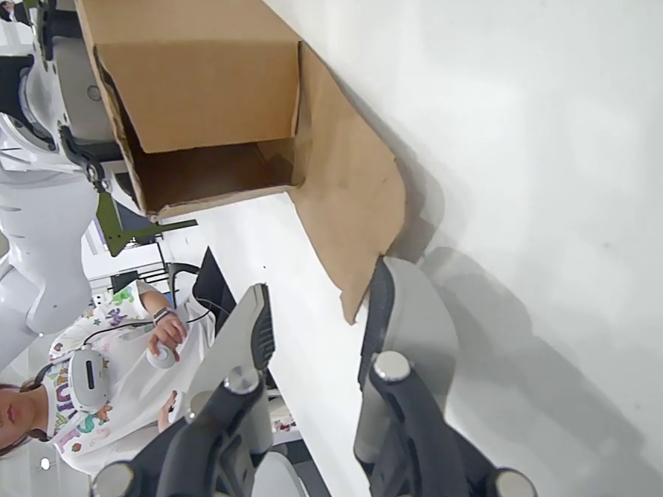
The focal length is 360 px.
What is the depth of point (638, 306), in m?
0.06
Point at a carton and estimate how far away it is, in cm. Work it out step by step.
Position in the image: (222, 107)
Opposite edges: (182, 213), (282, 21)
Span in the image = √((282 − 182)² + (213 − 21)²) = 216 px
Real span ≈ 9.3 cm
Depth = focal length × real span ÷ span in the image = 360 × 9.3 ÷ 216 = 15.5 cm
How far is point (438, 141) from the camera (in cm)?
9.6
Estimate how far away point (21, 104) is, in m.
0.24
